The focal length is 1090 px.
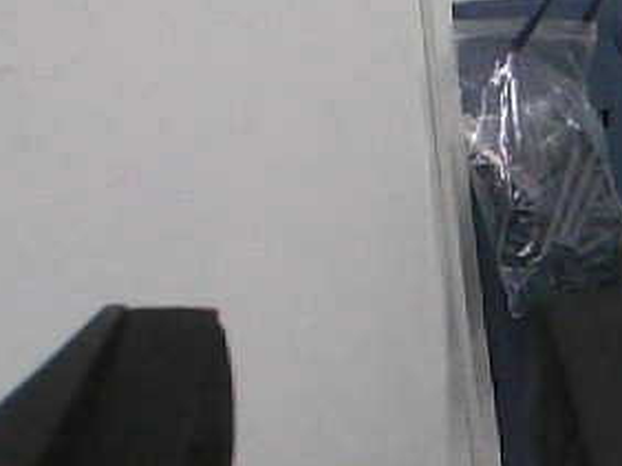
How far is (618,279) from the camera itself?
101.9 cm

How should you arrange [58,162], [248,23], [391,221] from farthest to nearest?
[391,221]
[248,23]
[58,162]

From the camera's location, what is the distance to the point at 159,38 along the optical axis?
808 millimetres

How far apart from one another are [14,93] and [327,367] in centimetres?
34.8

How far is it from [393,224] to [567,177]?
167mm

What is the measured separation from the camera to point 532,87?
3.249 feet

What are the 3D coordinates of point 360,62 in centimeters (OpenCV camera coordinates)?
(4.4, -14.6, 92.9)

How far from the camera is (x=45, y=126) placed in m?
0.760

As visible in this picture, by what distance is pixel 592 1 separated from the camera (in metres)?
1.076

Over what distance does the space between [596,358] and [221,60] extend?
762 mm

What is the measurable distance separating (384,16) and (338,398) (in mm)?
329

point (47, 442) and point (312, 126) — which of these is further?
point (312, 126)

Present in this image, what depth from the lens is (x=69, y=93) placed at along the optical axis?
768mm

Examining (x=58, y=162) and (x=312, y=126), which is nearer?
(x=58, y=162)

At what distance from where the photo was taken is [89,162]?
78.2 cm

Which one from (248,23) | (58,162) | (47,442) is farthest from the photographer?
(248,23)

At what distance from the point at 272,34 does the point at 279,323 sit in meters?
0.233

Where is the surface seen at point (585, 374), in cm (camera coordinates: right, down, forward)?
(2.5, 1.2, 9.8)

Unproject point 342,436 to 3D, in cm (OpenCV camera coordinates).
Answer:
(2.9, 16.8, 94.0)

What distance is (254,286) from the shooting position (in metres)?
0.876

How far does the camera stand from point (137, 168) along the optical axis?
80.6cm

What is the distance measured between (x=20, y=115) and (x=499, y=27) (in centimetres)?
46.0

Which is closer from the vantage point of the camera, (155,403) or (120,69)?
(155,403)
